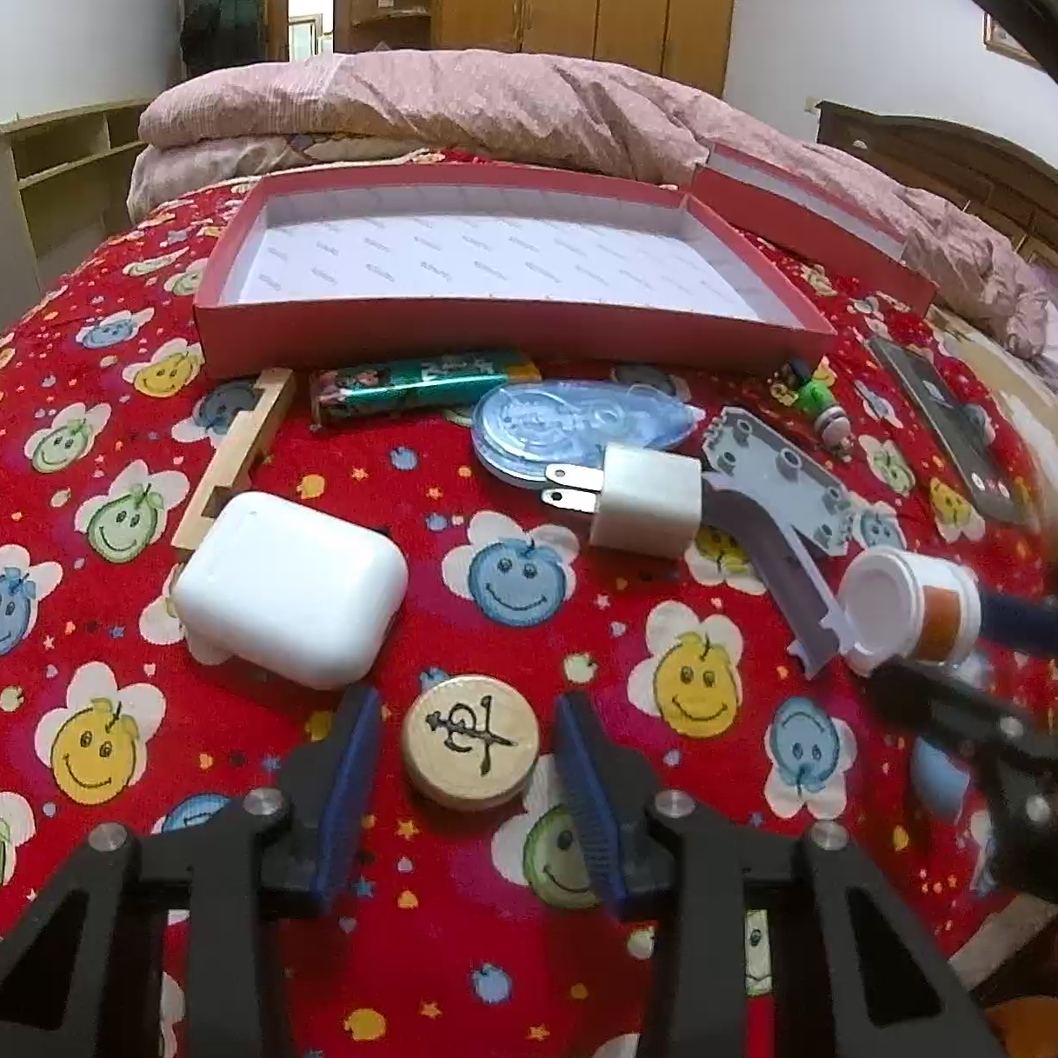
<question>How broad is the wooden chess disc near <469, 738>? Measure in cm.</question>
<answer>3.1</answer>
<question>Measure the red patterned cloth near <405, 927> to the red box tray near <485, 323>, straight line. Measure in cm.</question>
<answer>18.2</answer>
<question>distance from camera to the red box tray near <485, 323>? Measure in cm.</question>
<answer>17.4</answer>
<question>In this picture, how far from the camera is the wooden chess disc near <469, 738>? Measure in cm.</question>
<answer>11.1</answer>
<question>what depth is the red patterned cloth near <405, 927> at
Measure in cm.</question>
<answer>9.6</answer>
